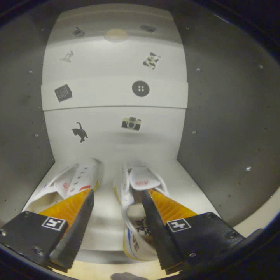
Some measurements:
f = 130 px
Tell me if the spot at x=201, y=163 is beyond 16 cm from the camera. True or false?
True.
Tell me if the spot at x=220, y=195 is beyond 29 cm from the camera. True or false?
False.
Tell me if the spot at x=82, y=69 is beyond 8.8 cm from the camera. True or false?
True.
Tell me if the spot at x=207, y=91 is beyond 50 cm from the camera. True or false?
False.
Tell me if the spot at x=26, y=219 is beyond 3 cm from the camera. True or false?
True.
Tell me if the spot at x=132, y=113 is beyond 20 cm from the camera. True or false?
True.
